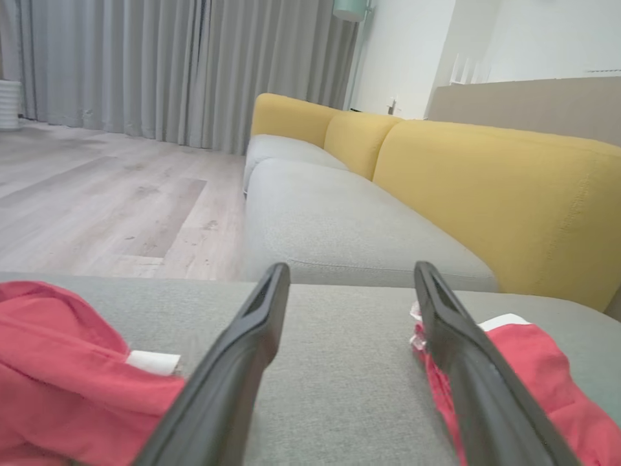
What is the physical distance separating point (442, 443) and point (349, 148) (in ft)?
6.40

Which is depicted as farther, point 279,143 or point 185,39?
point 185,39

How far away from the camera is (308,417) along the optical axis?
0.704ft

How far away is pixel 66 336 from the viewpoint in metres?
0.18

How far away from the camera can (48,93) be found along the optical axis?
120.10 inches

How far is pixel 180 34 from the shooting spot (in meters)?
3.08

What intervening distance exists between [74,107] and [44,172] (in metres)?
1.74

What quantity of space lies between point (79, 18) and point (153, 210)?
2.53 m

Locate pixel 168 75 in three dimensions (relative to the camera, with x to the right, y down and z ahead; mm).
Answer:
(-1324, -1483, 3181)

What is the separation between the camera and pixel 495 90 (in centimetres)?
127.6

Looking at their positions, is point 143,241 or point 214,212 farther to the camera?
point 214,212

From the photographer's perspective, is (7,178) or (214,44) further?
(214,44)

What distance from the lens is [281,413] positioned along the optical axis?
8.52 inches

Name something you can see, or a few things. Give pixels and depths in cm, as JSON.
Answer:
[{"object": "yellow backrest", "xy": [517, 194], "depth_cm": 73.0}]

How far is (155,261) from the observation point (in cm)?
113.6

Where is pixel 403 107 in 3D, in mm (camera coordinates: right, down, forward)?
(617, -826, 2057)

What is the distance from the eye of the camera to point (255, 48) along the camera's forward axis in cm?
321.2

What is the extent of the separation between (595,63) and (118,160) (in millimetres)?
2712
